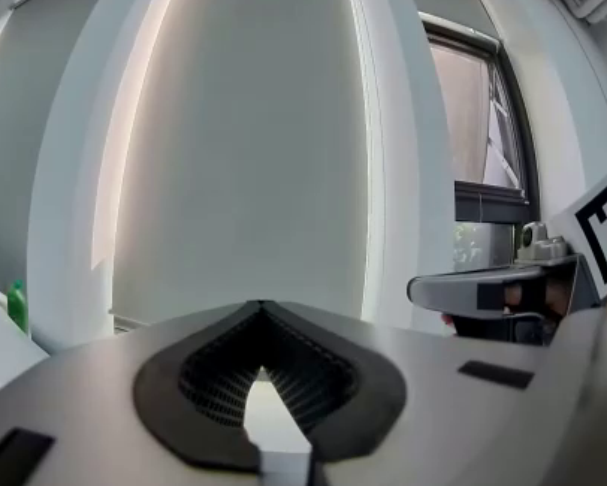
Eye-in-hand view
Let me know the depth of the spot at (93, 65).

Looks like 34.2 cm.

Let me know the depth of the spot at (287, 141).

Looks like 58.1 cm.

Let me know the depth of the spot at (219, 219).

Looks like 58.3 cm.

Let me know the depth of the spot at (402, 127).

Looks like 46.8 cm.

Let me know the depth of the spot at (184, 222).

Looks like 57.4 cm.

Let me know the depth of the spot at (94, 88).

Looks like 35.7 cm.

